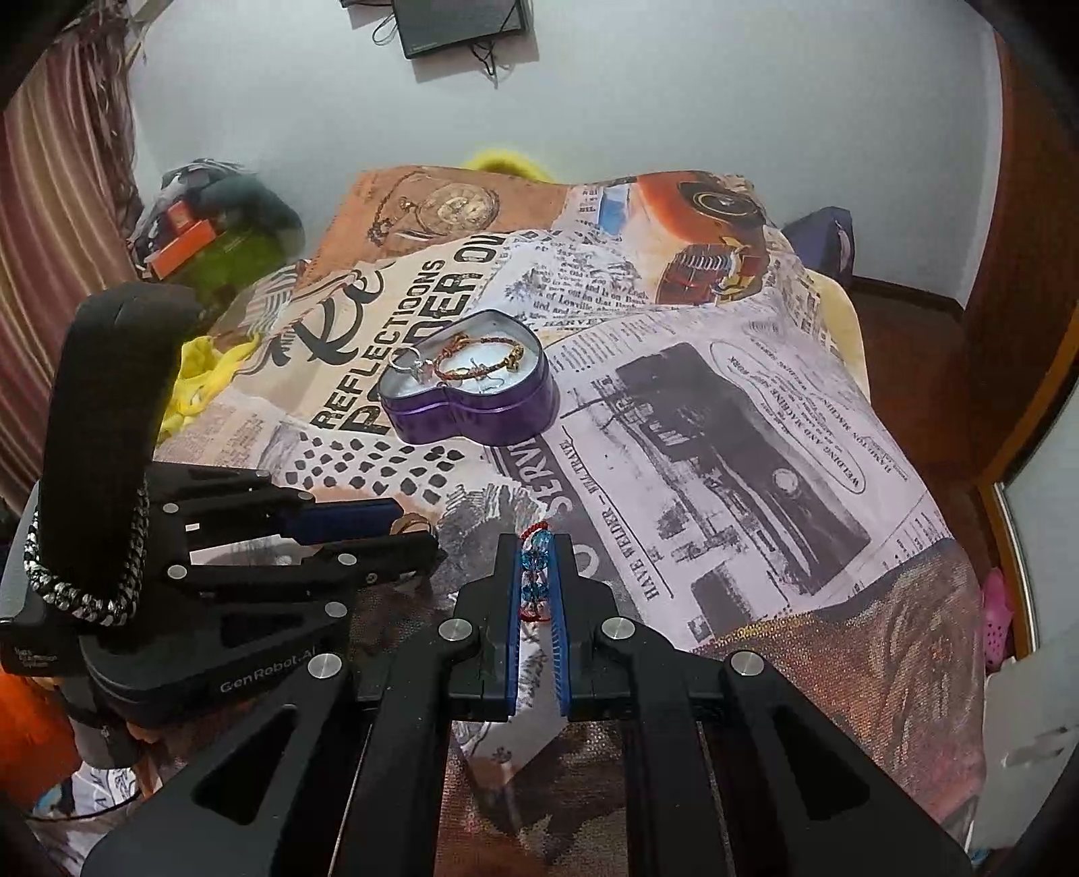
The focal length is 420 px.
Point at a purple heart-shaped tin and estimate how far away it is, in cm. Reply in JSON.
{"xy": [504, 406], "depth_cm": 20.9}
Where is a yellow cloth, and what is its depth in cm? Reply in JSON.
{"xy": [203, 376], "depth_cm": 54.0}
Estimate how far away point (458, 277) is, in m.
0.357
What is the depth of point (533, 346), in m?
0.230
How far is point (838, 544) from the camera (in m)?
0.136
